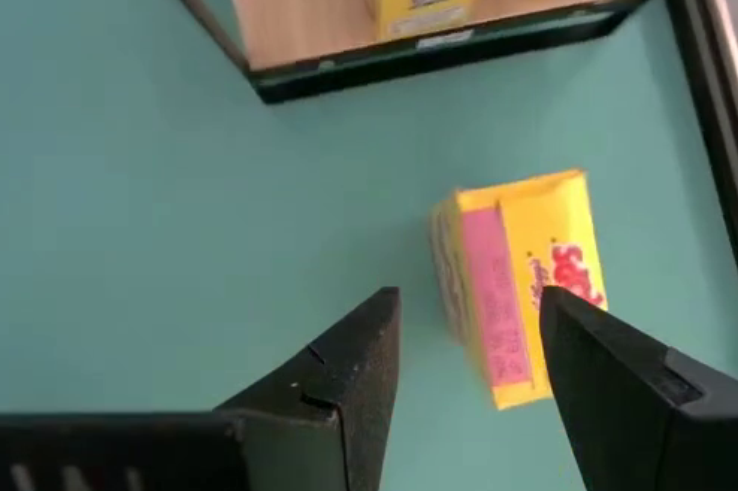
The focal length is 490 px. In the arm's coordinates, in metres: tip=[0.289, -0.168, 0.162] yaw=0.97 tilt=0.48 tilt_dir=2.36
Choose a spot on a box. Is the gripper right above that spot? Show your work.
Box: at (510, 230)
Going straight down, the gripper lands at: (429, 295)
Offset right in the picture ≈ 0.016 m
Offset up in the picture ≈ 0.023 m
Picture right, in the arm's axes = (cos(yaw), sin(yaw)) = (cos(0.97), sin(0.97)) = (0.565, 0.825)
Picture up, in the arm's axes = (-sin(yaw), cos(yaw)) = (-0.825, 0.565)
Move = offset right × picture right + offset up × picture up = 0.016 × (0.565, 0.825) + 0.023 × (-0.825, 0.565) = (-0.010, 0.026) m
New position = tip + move = (0.289, -0.168) + (-0.010, 0.026) = (0.279, -0.142) m
Length of the move = √((-0.010)² + 0.026²) = 0.028 m
Lined up (within 0.02 m)? 0.028 ≥ 0.02, so no
